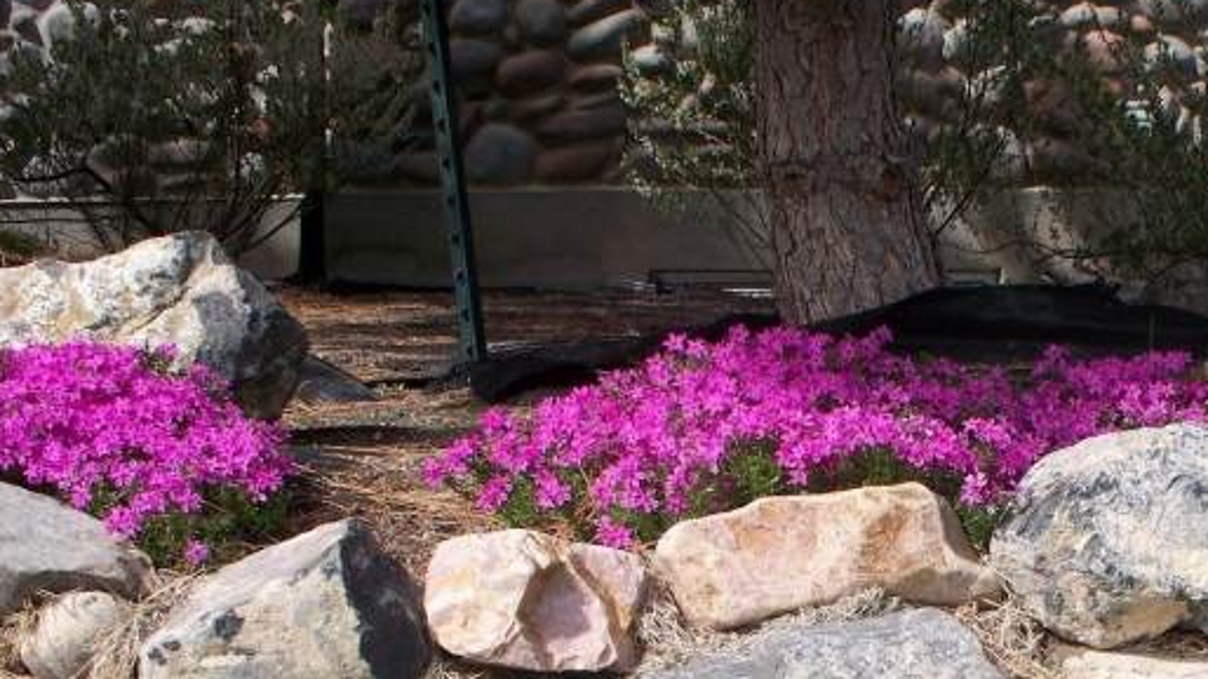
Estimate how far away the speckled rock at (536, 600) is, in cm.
356.4
